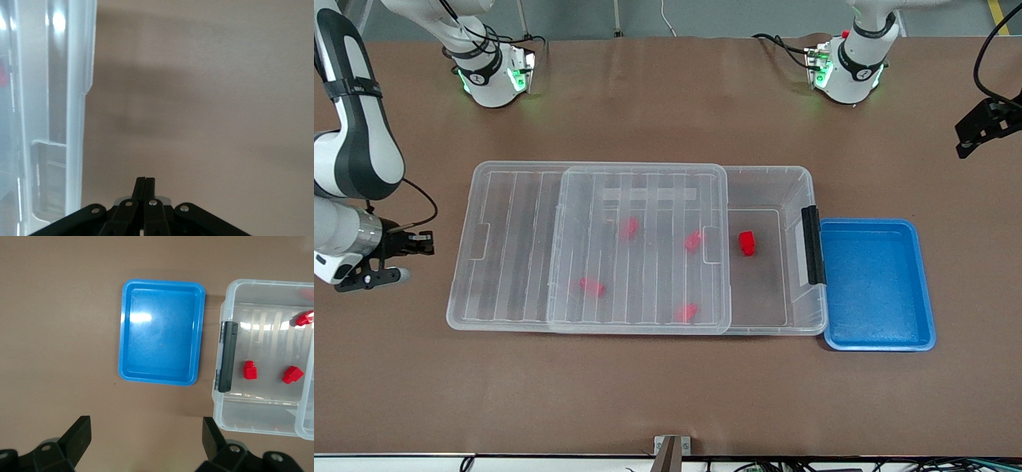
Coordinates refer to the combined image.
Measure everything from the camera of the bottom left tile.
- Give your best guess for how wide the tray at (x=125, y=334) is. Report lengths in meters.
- ~0.264 meters
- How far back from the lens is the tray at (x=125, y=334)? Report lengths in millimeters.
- ~636 millimeters
